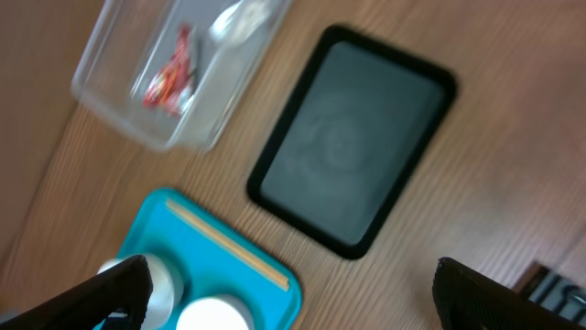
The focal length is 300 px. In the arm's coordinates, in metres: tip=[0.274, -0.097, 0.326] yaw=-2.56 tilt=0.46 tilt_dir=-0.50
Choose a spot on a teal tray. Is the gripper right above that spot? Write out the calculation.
Teal tray: at (224, 266)
Going straight down, the gripper lands at: (345, 181)
Gap right in the picture ≈ -0.187 m
Gap up in the picture ≈ -0.139 m
Picture right, in the arm's axes = (cos(yaw), sin(yaw)) = (cos(-2.56), sin(-2.56)) = (-0.836, -0.549)
Picture up, in the arm's axes = (-sin(yaw), cos(yaw)) = (0.549, -0.836)
Move = gap right × picture right + gap up × picture up = -0.187 × (-0.836, -0.549) + (-0.139) × (0.549, -0.836) = (0.080, 0.219) m
Goal = tip + move = (0.274, -0.097) + (0.080, 0.219) = (0.354, 0.122) m
Length of the move = √(0.080² + 0.219²) = 0.233 m
Lined up (within 0.02 m)? 0.233 ≥ 0.02, so no
